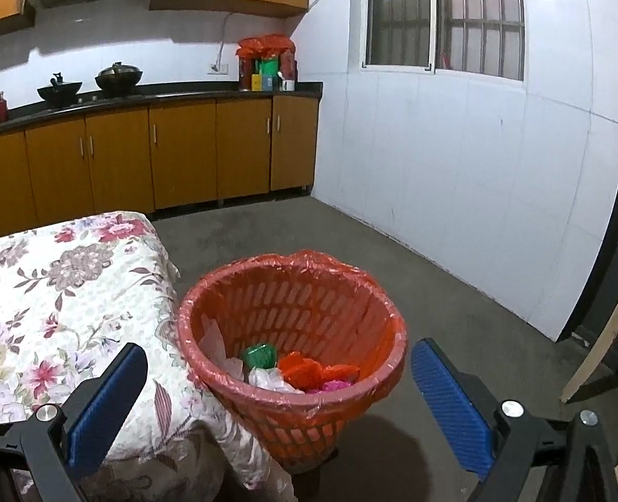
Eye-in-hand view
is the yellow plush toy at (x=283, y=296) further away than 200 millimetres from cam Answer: no yellow plush toy visible
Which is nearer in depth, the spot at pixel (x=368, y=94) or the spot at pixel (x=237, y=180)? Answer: the spot at pixel (x=368, y=94)
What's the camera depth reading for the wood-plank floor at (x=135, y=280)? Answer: not in frame
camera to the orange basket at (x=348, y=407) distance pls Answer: about 275 millimetres
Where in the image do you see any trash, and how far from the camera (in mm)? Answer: (x=296, y=371), 413 millimetres
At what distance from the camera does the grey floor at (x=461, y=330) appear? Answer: about 1129 millimetres
